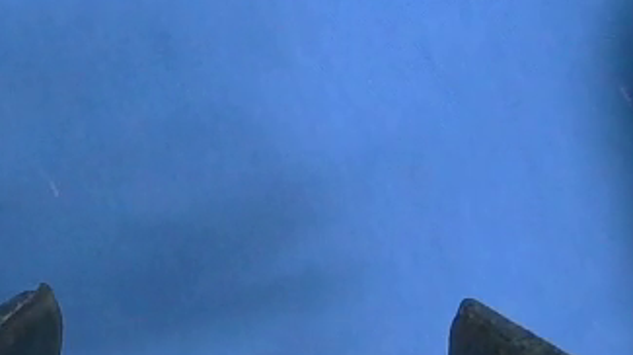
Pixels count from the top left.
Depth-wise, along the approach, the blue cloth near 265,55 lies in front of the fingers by 6.5 cm.
